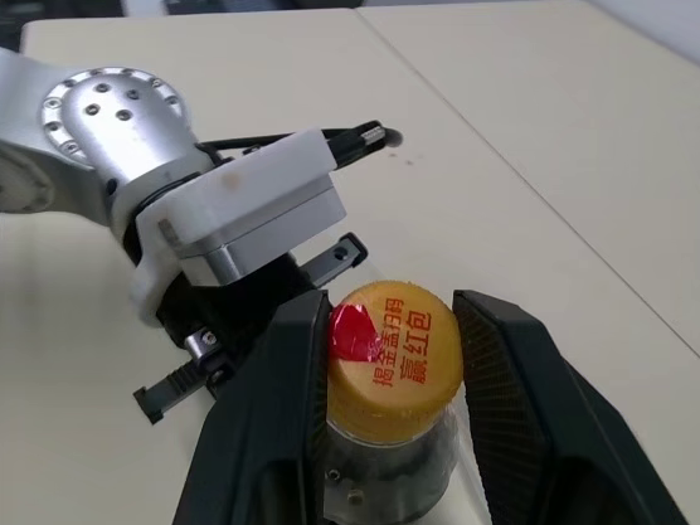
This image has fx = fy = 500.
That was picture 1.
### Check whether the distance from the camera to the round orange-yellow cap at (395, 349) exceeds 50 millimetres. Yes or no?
Yes.

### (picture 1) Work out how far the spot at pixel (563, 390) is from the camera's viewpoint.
67 millimetres.

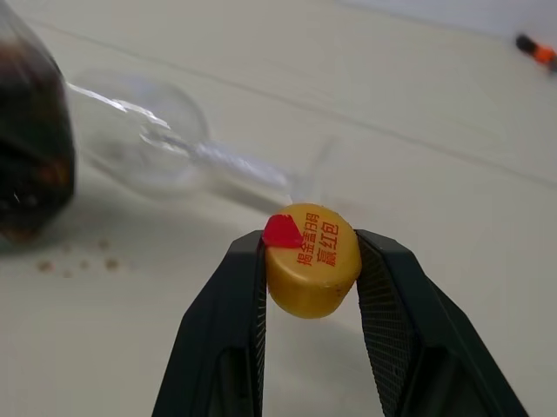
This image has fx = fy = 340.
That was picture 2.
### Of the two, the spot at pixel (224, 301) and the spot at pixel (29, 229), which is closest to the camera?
The spot at pixel (224, 301).

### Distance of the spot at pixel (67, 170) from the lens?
181 millimetres.

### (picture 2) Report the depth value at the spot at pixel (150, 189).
239 millimetres.

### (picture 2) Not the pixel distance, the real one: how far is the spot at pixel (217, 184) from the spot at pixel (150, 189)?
46 millimetres.

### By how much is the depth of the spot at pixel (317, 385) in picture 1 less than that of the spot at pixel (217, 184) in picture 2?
173 millimetres.

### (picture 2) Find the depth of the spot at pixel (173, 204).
232 millimetres.

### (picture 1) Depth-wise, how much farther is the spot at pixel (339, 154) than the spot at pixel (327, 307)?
59 millimetres.

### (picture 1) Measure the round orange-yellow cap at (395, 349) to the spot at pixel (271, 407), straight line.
31 millimetres.

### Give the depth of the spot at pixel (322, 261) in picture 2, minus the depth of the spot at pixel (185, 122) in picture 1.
-113 millimetres.

